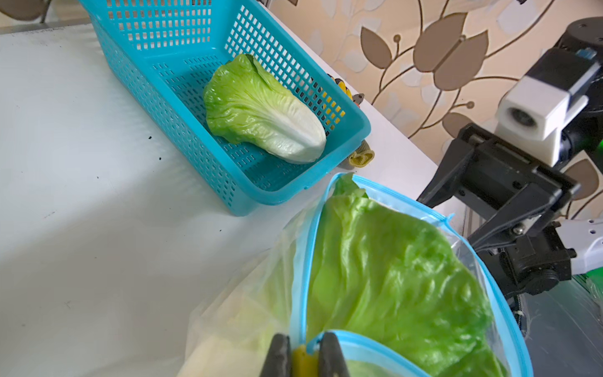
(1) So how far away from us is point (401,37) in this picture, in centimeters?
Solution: Maybe 66.8cm.
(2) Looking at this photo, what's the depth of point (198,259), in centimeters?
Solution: Roughly 31.3cm from the viewpoint.
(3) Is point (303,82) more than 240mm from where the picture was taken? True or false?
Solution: true
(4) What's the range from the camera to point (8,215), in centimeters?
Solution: Approximately 25.9cm.
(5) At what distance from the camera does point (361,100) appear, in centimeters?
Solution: It's roughly 65.5cm from the lens.
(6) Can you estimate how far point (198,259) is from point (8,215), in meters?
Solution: I'd say 0.172m.
